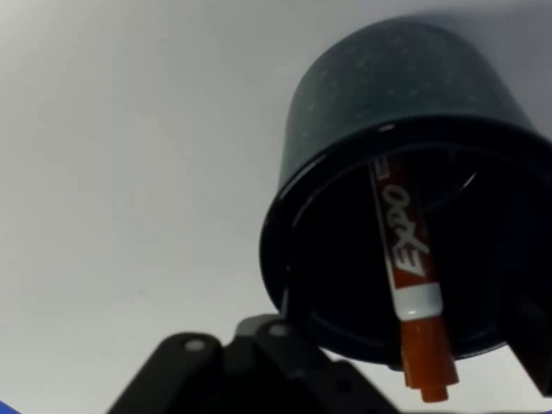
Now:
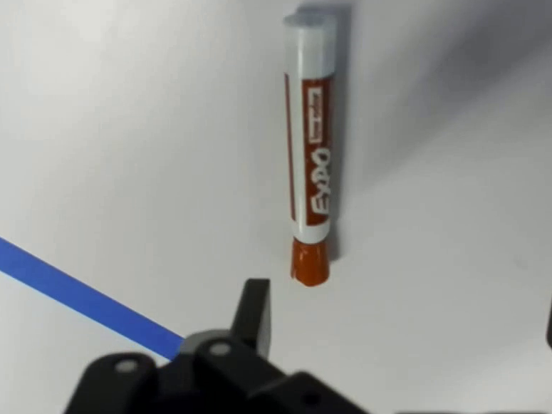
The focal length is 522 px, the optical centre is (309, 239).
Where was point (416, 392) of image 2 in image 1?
[61, 377]
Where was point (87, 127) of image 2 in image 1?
out of view
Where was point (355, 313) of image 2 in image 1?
[1, 301]
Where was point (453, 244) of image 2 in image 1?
[85, 265]
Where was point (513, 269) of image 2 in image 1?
[135, 294]
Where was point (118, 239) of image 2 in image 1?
out of view
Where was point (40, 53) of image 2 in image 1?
out of view
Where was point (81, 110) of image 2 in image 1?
out of view
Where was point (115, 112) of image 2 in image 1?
out of view
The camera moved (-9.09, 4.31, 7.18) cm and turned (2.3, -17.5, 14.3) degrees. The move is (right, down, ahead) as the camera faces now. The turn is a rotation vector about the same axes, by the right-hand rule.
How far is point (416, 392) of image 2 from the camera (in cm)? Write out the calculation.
Match in image 1: (61, 377)
Lens distortion: small
With the camera's turn undone = (61, 377) rotated by (-2.3, 17.5, -14.3) degrees = (273, 422)
Parallax in x = 273 - 416 = -143 px
Pixels from centre = 273 - 309 = -36 px
Depth = (focal length * move right - pixels from centre * move ahead) / parallax = (522 * (-9.09) - (-36) * 7.18) / (-143) = (-4744.98 - (-258.48)) / (-143) = -4486.5 / (-143) = 31.4 cm
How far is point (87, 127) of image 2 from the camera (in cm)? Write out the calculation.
Match in image 1: out of view, so can't triangulate
Depth ~ 22.0 cm
